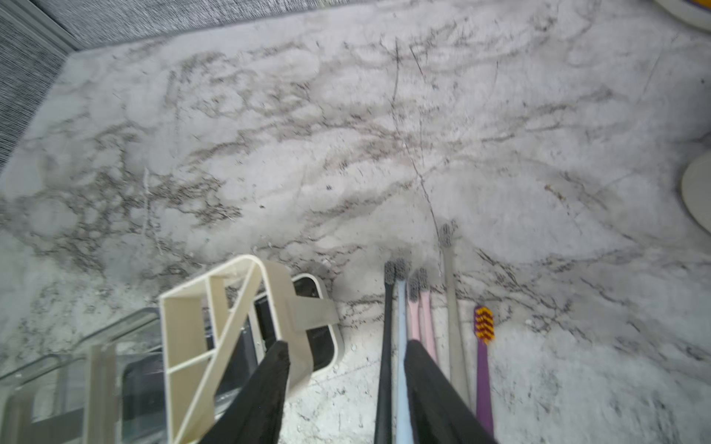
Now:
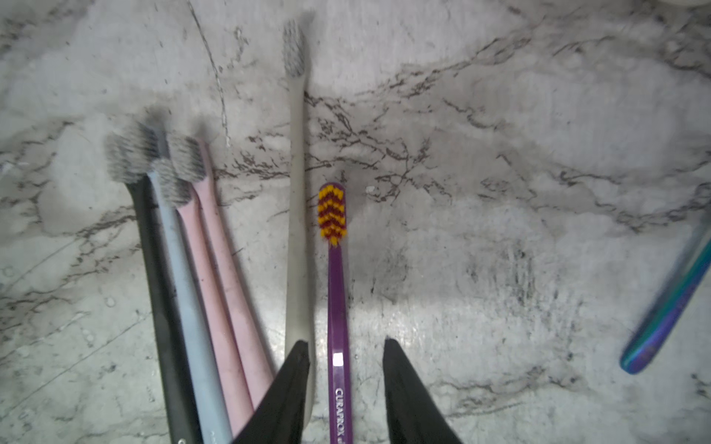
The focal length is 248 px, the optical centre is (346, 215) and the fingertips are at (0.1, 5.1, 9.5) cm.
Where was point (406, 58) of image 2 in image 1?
[553, 250]
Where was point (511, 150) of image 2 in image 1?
[638, 321]
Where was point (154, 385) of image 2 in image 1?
[364, 413]
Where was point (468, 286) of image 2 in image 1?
[613, 417]
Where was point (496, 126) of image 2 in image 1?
[623, 302]
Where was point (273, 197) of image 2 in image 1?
[462, 310]
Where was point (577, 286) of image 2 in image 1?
out of view
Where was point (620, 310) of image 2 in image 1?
out of view
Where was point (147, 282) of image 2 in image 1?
[382, 340]
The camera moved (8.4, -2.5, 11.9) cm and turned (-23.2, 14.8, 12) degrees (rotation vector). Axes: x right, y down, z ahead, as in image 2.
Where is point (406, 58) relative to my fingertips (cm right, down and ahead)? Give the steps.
In image 1: (553, 250)
Lens distortion: small, but non-square pixels can throw off triangulation
Estimated depth ≈ 12.3 cm
Right of the camera ≈ 3.0 cm
Down from the camera ≈ -7.3 cm
Offset = (right, down, depth) − fingertips = (3.0, -7.3, 12.3) − (0.1, 5.1, 9.5) = (2.9, -12.4, 2.8) cm
Between the fingers? no
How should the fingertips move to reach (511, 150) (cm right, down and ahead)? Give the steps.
In image 1: (638, 321)
Lens distortion: small, but non-square pixels can throw off triangulation
Estimated depth ≈ 12.6 cm
Right of the camera ≈ 8.4 cm
Down from the camera ≈ -3.1 cm
Offset = (right, down, depth) − fingertips = (8.4, -3.1, 12.6) − (0.1, 5.1, 9.5) = (8.3, -8.2, 3.1) cm
Between the fingers? no
